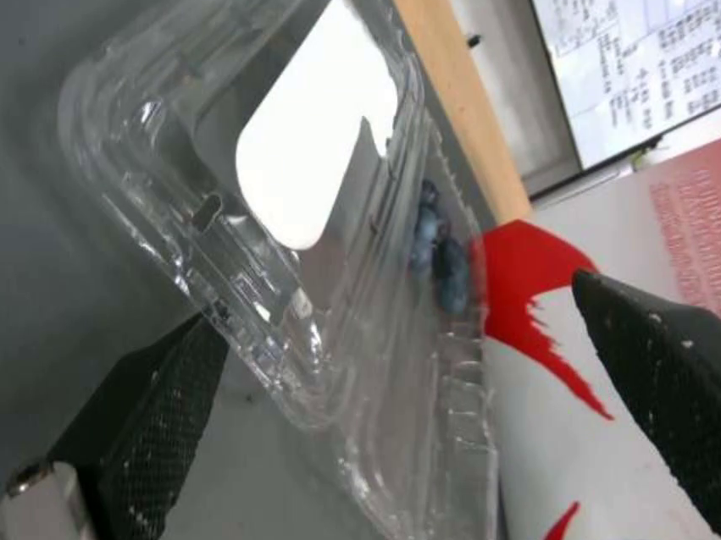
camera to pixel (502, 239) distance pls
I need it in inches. 13.5 in
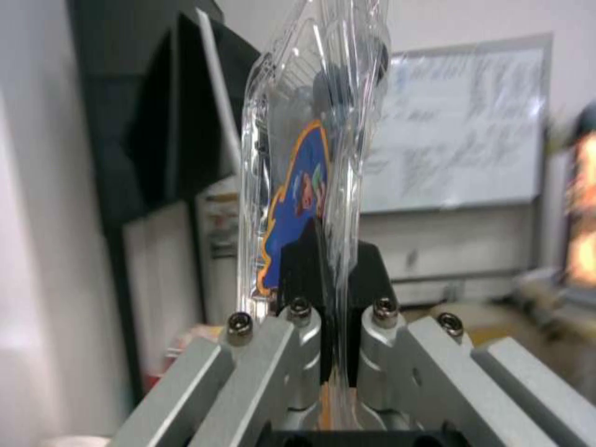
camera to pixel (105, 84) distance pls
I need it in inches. 24.8 in
